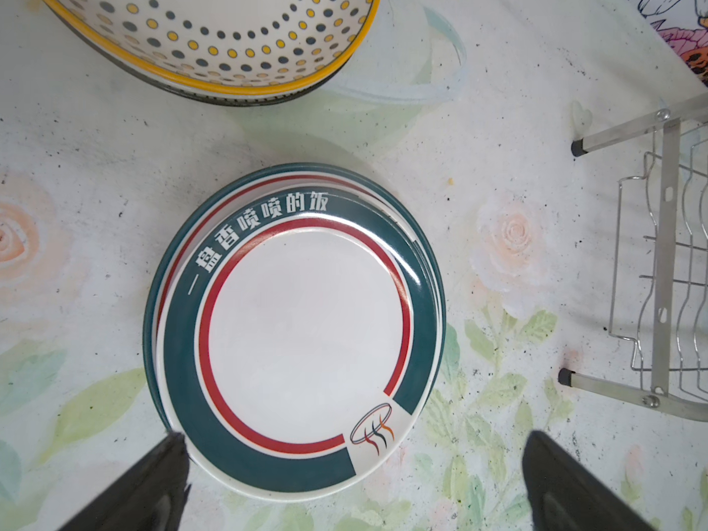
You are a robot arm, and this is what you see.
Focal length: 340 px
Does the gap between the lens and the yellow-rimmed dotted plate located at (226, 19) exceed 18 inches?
no
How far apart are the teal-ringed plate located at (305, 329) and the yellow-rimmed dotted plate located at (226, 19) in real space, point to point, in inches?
7.5 inches
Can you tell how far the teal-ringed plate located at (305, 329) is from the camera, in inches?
9.6 inches
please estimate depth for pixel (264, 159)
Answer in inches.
9.5 inches
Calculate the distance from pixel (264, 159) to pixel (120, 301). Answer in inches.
4.9 inches
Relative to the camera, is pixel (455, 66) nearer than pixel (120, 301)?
no
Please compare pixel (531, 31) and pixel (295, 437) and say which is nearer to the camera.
pixel (295, 437)
